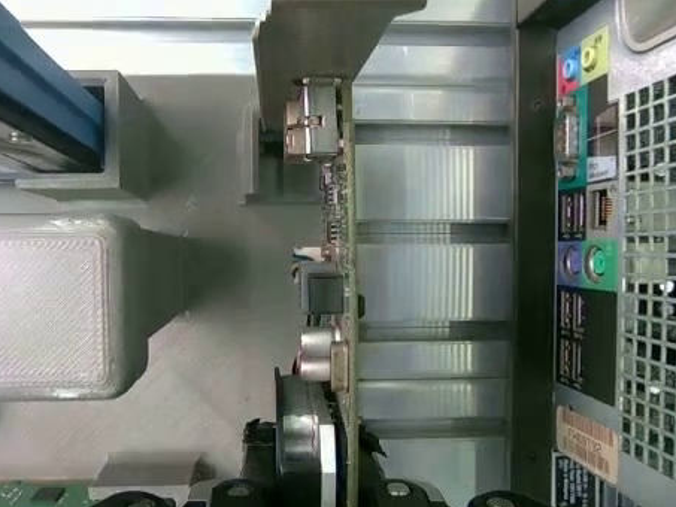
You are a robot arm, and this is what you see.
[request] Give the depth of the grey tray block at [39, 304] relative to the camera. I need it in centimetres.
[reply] about 8.5 cm
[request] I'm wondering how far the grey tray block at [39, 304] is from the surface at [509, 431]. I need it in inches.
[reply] about 8.0 in
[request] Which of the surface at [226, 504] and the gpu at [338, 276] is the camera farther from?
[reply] the gpu at [338, 276]
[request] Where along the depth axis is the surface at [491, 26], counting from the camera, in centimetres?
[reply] about 24.4 cm
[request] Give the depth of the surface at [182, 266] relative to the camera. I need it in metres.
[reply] about 0.226 m
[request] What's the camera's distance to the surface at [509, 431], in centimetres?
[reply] about 24.0 cm
